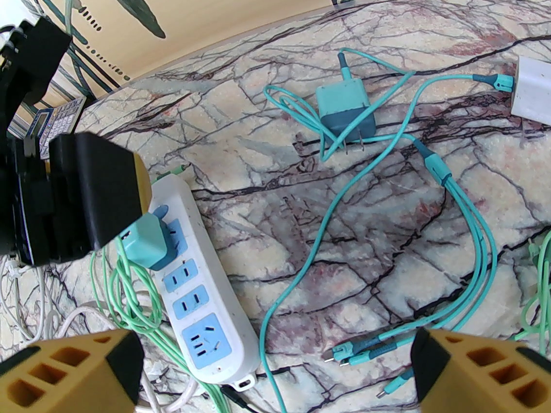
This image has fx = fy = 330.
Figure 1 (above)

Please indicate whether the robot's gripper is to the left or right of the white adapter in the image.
Left.
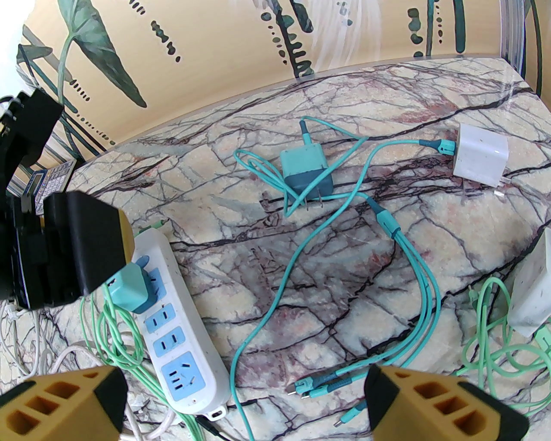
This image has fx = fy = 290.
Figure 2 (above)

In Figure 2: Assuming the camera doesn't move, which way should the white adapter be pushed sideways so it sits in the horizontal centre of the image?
Left.
